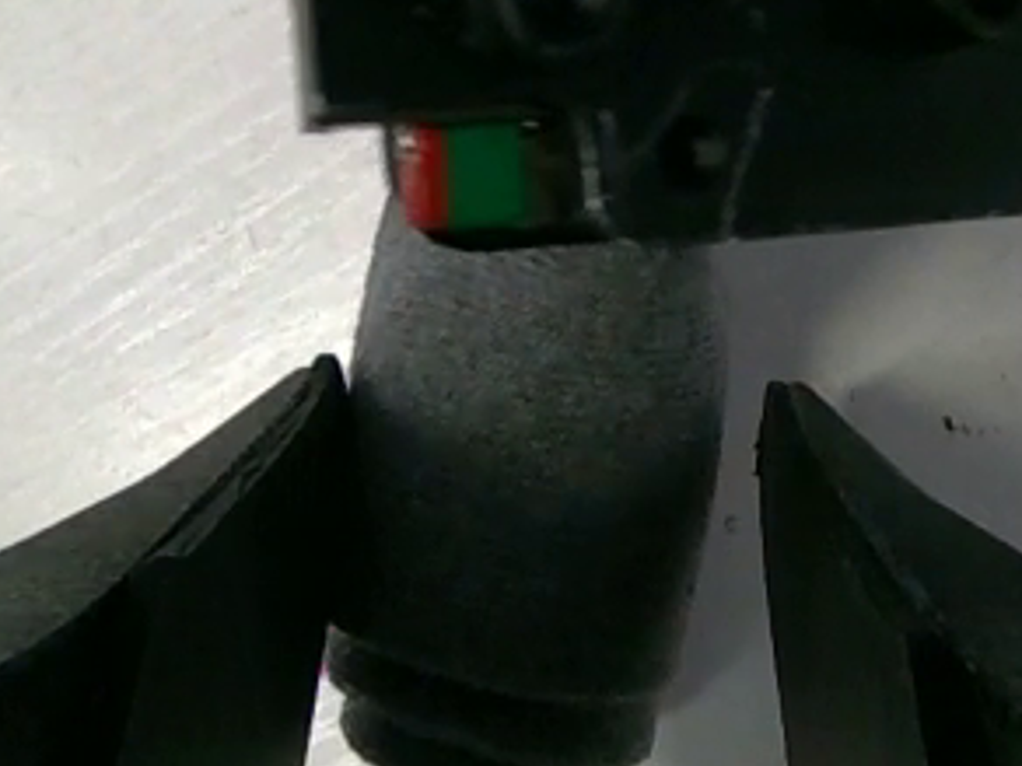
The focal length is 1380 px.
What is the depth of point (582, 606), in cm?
13.6
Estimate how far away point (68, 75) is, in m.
0.20
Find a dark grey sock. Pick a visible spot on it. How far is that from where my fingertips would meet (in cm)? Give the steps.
Where the fingertips would meet: pixel (556, 406), depth ≈ 14.9 cm
Dark grey sock: pixel (533, 389), depth ≈ 13.7 cm
Ahead = object depth − fingertip depth = 13.7 − 14.9 = -1.2 cm
Right of the fingertips ≈ -0.2 cm
Down from the fingertips ≈ -0.3 cm
Total distance = √(ahead² + right² + down²) = √((-1.2)² + (-0.2)² + (-0.3)²) = 1.3 cm
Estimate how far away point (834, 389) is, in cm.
16.9
